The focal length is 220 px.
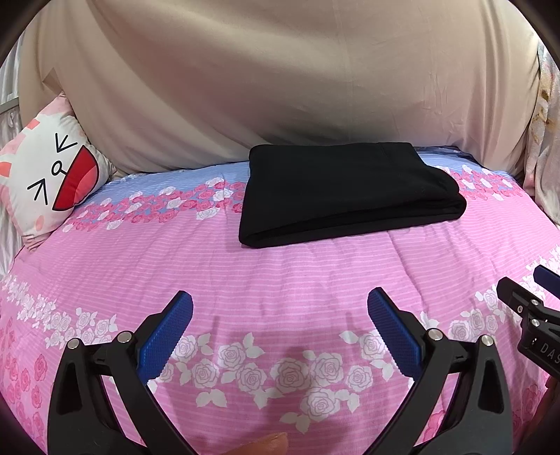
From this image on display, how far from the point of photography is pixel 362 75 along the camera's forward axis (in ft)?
0.85

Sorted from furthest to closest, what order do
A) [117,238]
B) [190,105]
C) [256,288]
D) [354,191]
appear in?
[190,105] → [117,238] → [354,191] → [256,288]

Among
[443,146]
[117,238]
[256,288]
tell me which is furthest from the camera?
[443,146]

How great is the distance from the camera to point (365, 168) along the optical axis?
25.3cm

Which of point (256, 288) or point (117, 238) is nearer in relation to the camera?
point (256, 288)

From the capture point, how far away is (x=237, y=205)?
309mm

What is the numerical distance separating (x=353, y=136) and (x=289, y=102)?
14.2 cm

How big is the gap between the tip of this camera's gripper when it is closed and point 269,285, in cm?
5.8

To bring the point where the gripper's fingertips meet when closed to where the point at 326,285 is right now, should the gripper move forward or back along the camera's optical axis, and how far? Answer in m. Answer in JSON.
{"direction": "forward", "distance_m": 0.049}

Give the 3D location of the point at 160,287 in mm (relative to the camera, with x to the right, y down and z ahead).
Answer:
(-120, 61, 189)

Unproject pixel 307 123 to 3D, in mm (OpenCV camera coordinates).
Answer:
(51, -185, 349)

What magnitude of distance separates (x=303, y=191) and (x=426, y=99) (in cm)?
32.5

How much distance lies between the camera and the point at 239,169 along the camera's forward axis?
16.44 inches

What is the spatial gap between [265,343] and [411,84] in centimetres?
42.8

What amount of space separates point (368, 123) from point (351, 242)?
252mm

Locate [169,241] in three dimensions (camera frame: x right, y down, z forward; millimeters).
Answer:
(-140, 18, 252)

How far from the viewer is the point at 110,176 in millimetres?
472

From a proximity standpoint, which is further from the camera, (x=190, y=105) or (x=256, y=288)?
(x=190, y=105)

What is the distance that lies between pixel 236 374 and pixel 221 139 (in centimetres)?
40.9

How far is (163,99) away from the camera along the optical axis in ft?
1.07

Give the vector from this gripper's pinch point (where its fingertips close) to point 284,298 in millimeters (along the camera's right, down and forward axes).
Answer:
(5, 24, 43)

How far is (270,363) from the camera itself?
0.415 ft

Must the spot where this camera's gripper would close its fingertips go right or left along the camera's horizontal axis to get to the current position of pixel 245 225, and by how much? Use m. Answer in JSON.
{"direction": "left", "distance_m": 0.033}

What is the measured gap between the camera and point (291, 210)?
0.689ft

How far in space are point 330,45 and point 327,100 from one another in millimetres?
98

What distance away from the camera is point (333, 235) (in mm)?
226

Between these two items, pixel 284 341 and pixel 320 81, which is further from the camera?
pixel 320 81
